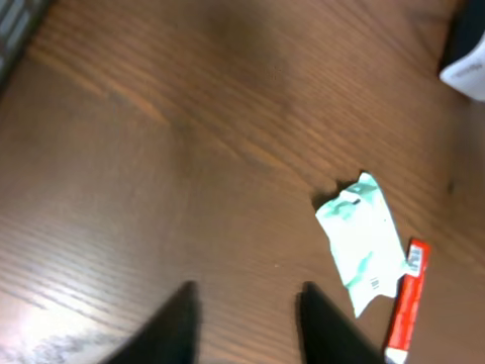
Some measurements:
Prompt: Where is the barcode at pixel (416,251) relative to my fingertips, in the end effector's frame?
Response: 0.205 meters right / 0.171 meters down / 0.241 meters forward

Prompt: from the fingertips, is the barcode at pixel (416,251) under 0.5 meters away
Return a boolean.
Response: true

